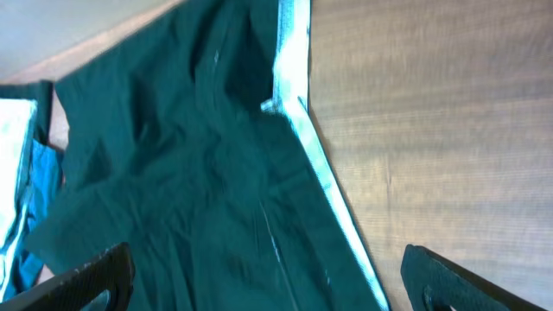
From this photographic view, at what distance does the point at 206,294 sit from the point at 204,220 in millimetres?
88

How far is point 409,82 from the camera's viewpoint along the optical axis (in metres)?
0.283

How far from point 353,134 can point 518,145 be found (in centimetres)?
14.1

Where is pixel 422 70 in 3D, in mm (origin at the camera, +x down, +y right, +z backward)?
(-84, 149, -278)

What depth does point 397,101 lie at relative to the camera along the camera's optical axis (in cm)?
28.6

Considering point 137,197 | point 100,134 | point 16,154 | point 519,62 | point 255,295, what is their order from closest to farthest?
point 519,62
point 255,295
point 137,197
point 100,134
point 16,154

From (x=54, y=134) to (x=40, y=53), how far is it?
6.90 inches

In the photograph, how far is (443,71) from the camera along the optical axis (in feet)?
0.887

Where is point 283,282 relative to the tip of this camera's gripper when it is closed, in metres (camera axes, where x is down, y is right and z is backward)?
(0.106, 0.011, -0.212)

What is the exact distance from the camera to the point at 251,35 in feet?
1.199

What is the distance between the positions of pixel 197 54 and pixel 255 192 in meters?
0.215

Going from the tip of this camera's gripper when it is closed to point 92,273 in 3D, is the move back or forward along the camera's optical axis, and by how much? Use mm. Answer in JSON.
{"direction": "back", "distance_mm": 23}

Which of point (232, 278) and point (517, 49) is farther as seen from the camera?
point (232, 278)

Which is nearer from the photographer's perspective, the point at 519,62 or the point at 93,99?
the point at 519,62

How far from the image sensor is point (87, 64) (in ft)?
1.719

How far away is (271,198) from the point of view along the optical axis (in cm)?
33.3

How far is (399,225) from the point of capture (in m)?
0.275

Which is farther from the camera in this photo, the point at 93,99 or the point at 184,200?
the point at 93,99

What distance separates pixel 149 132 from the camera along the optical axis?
0.420m

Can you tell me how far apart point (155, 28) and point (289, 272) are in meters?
0.405

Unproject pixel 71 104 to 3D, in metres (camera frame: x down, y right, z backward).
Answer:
(-0.097, -0.388, -0.533)

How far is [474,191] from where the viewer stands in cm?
25.1

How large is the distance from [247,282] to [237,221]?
0.234ft

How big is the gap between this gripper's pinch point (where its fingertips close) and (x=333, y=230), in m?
0.218

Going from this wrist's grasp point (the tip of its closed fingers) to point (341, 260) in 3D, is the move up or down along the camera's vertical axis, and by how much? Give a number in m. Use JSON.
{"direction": "down", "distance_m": 0.075}

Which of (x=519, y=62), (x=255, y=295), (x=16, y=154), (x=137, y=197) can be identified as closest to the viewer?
(x=519, y=62)

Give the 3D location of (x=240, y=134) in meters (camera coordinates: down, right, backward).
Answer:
(-0.026, -0.042, -0.357)
